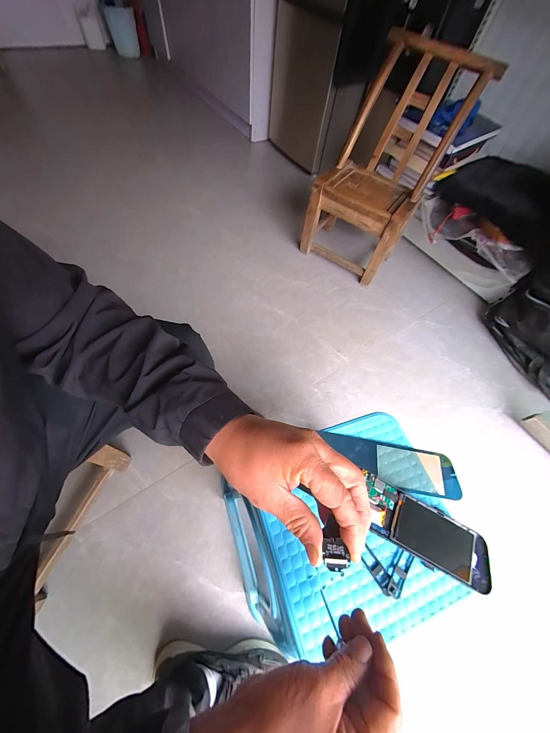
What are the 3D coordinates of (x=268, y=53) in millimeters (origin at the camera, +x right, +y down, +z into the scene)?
(-32, -1612, 1361)

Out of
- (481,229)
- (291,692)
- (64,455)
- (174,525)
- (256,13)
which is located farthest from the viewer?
(256,13)

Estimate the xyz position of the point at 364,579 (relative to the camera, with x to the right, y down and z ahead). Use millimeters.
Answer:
(115, 273, 340)

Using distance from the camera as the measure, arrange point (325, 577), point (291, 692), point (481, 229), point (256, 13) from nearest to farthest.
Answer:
point (291, 692) < point (325, 577) < point (481, 229) < point (256, 13)

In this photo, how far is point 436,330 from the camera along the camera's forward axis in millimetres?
1152

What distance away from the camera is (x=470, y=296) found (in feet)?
4.017

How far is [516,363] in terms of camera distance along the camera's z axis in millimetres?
1067

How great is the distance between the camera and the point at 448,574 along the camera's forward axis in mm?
350

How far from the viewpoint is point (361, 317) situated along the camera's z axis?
1.161 meters

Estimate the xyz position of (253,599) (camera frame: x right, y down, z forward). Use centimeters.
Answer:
(-4.6, 50.5, 57.3)

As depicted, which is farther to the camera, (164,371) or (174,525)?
(174,525)

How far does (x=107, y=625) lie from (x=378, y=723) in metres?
0.721

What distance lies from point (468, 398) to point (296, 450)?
105.7cm

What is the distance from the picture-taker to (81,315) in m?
0.278

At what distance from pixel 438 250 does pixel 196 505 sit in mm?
1411

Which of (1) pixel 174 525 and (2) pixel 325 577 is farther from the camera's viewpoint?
(1) pixel 174 525

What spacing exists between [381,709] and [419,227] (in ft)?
5.101

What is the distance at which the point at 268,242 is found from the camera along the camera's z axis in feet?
4.510

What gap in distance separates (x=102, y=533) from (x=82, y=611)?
0.155 meters

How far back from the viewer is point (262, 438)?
220 mm

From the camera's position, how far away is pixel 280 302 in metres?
1.178

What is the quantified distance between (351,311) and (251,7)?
1476 mm

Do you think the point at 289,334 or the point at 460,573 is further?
the point at 289,334
